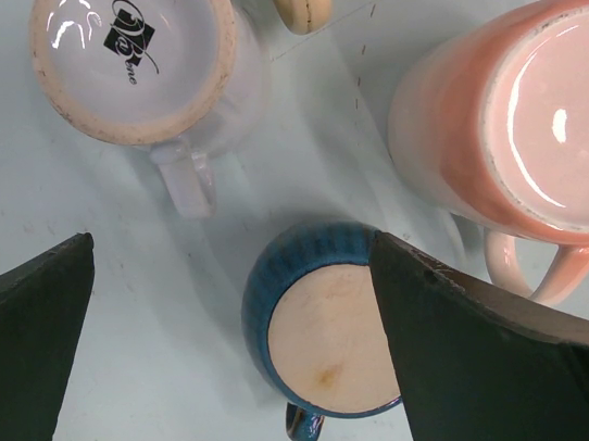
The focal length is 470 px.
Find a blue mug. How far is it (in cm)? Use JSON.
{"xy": [315, 337], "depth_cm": 18.4}
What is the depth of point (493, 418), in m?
0.080
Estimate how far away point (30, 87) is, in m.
0.245
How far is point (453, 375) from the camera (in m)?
0.095
